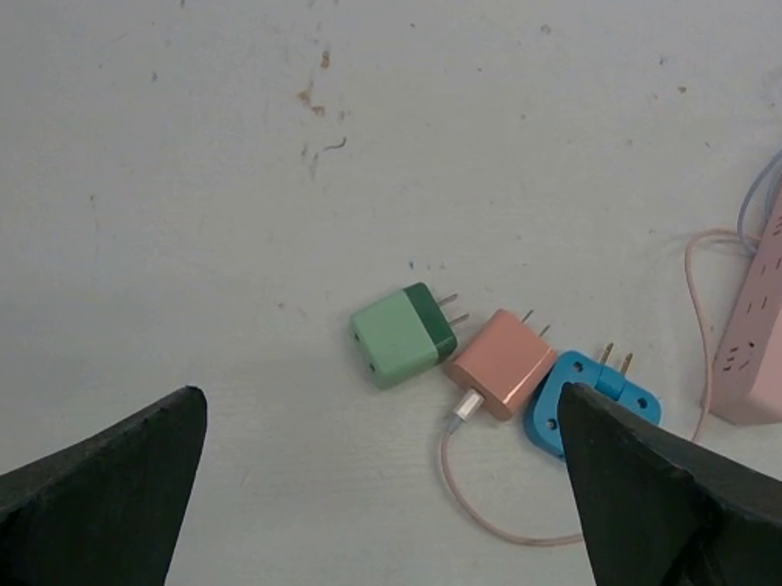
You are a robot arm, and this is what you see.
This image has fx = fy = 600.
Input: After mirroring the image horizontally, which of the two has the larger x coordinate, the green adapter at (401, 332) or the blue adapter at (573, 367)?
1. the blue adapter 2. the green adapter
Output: 2
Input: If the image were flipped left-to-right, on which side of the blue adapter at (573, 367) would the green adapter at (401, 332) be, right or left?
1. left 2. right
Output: 2
